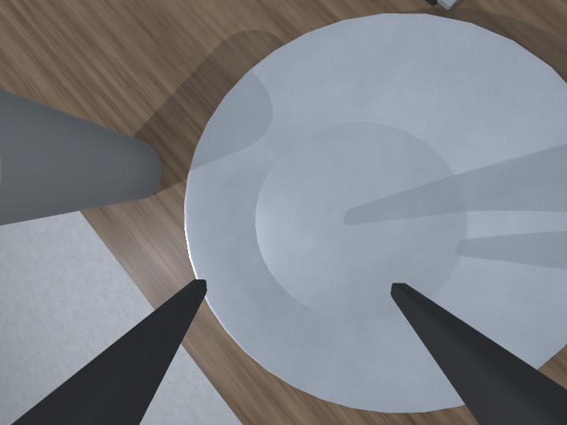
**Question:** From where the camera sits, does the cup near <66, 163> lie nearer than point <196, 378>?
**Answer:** Yes

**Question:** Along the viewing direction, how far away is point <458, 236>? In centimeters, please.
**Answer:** 14.3 cm

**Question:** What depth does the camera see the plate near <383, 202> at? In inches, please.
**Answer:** 6.0 in

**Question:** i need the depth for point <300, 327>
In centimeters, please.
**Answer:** 17.5 cm

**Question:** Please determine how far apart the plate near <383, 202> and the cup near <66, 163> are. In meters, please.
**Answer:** 0.201 m

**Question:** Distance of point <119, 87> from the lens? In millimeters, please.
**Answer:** 209 mm

